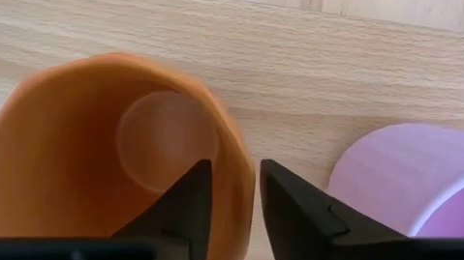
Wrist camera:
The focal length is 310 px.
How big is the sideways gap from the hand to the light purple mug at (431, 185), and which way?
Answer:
right by 62 mm
